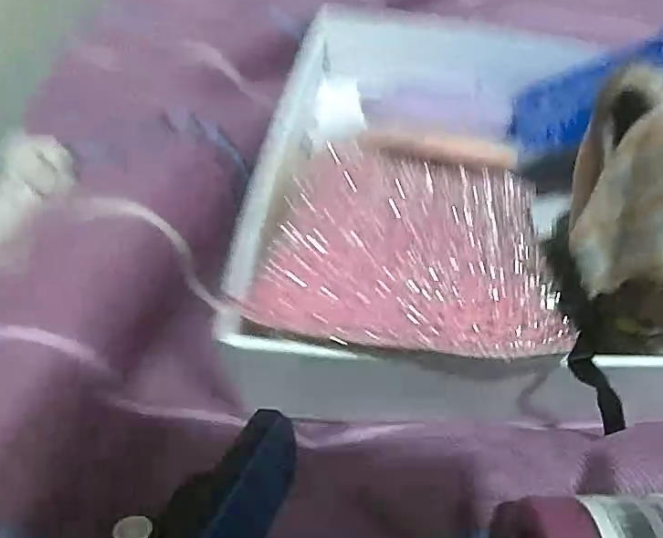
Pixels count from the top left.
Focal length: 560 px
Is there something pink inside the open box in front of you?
Yes, there is a pink, shiny, streaky-looking item in the box.
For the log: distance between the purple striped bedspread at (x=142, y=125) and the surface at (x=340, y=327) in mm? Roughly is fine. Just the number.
112
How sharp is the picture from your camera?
Blurry, with motion smearing
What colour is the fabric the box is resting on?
The fabric under the box is purple.
